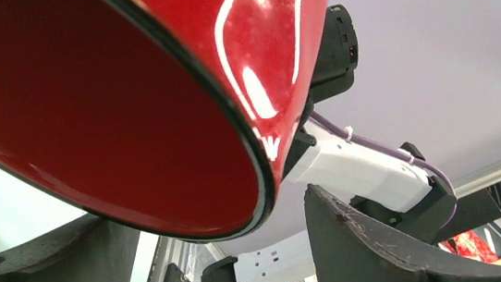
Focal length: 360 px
Figure out the distance from the fingertips to the red mug at (x=102, y=113). (in cm) Number only.
5.9
